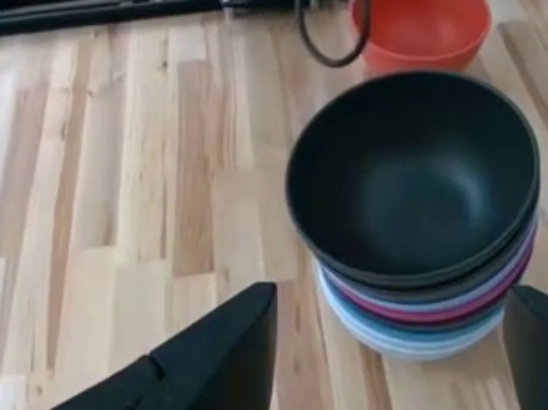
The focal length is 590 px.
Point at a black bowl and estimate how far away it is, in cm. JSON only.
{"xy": [411, 182], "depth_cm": 39.9}
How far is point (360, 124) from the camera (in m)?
0.390
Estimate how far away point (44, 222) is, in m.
0.561
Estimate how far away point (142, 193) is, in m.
0.579
